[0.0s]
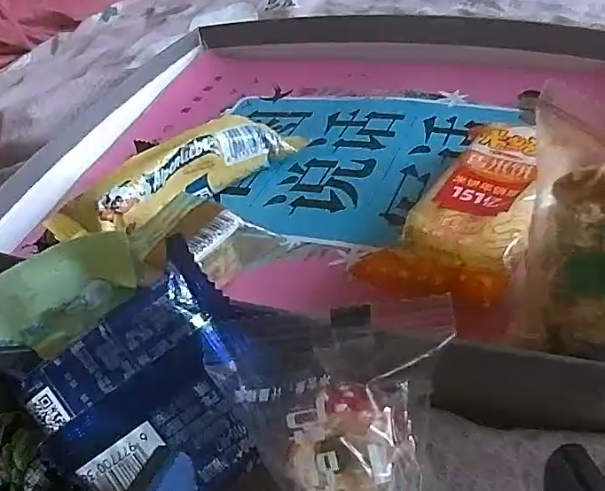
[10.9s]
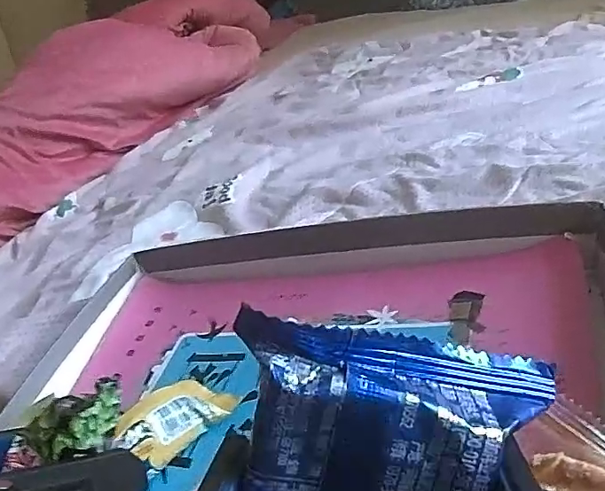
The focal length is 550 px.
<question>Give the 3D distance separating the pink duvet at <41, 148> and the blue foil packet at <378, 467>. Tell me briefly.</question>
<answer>777 millimetres</answer>
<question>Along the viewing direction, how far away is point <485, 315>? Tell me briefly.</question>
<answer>244 millimetres.</answer>
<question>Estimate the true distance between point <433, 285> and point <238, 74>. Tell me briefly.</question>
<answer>About 871 millimetres.</answer>
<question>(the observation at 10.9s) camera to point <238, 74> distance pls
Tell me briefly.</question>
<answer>Somewhere near 1042 millimetres.</answer>
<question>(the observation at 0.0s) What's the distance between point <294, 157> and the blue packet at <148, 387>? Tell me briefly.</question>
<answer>I'd say 149 millimetres.</answer>
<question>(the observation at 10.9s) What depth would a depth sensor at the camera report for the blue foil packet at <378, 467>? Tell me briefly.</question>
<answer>98 millimetres from the camera.</answer>
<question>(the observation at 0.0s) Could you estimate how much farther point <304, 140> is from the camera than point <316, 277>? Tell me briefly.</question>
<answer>by 63 millimetres</answer>
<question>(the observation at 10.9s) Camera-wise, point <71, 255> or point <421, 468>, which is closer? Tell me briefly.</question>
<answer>I'd say point <421, 468>.</answer>
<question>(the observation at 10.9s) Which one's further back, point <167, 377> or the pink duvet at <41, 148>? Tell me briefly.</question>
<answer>The pink duvet at <41, 148>.</answer>
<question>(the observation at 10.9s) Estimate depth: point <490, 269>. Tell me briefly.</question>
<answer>Maybe 267 millimetres.</answer>
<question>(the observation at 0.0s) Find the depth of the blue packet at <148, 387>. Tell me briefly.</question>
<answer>About 128 millimetres.</answer>
